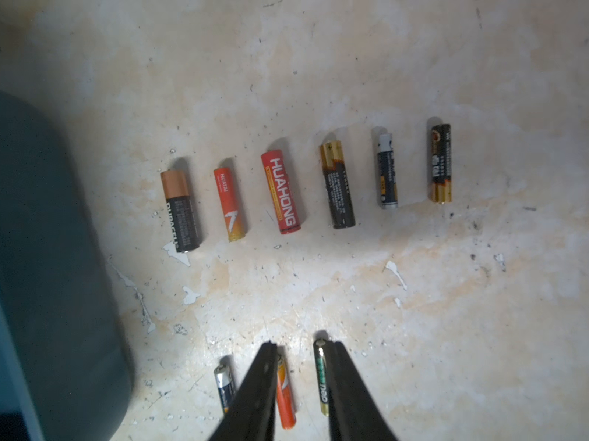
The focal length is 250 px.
Operator: Camera-to-spot at <475, 197> range?
A) 0.155 m
B) 0.084 m
C) 0.288 m
Robot: A
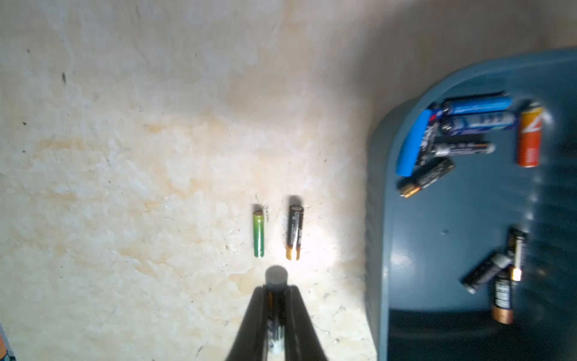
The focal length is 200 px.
Operator: Camera-to-spot at <289, 129> range?
A) 0.851 m
B) 0.503 m
C) 0.297 m
D) 0.176 m
Robot: D
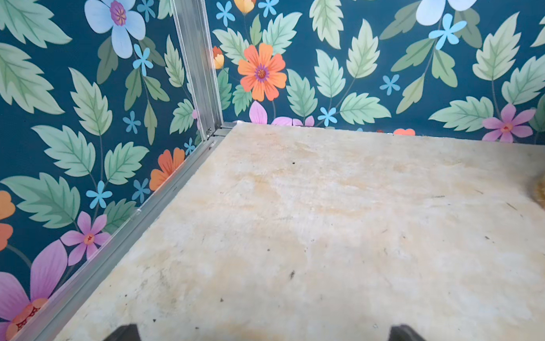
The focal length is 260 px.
Operator: Camera-to-spot at <538, 272> range?
A) 0.209 m
B) 0.140 m
Robot: A
